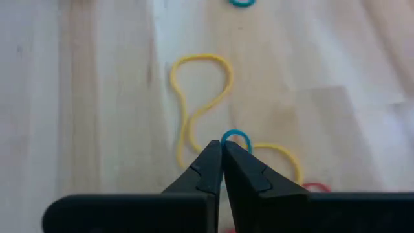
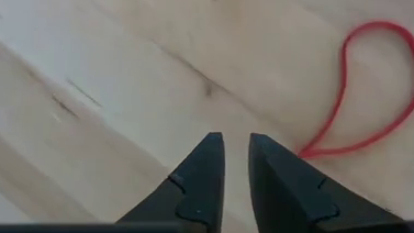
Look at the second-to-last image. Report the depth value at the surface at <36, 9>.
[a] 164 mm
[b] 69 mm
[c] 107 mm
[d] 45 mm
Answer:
a
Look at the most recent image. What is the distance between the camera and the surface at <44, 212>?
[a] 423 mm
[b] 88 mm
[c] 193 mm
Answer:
c
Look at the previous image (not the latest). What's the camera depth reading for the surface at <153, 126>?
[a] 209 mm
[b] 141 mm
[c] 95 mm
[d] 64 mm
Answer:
b
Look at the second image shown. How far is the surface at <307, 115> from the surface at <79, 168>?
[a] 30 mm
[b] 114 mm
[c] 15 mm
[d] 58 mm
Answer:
b
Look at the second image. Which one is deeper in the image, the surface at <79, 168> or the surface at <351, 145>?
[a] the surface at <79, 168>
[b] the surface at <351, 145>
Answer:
a
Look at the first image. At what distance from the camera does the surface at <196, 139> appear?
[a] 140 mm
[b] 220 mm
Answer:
a
